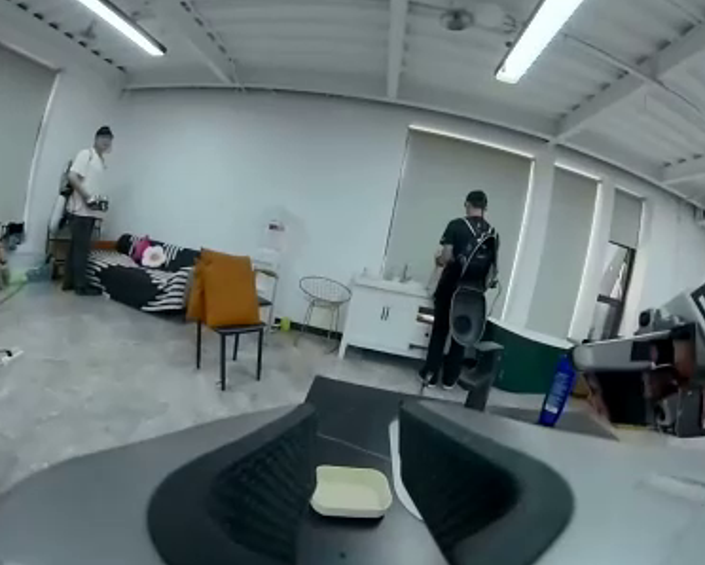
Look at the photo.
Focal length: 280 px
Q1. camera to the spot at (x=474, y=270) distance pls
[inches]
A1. 88

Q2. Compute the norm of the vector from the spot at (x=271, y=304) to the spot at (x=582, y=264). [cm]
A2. 376

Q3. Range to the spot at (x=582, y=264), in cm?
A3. 307

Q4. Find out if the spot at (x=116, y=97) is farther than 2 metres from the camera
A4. Yes

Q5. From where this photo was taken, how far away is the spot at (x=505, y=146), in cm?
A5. 290

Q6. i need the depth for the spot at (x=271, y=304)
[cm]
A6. 260

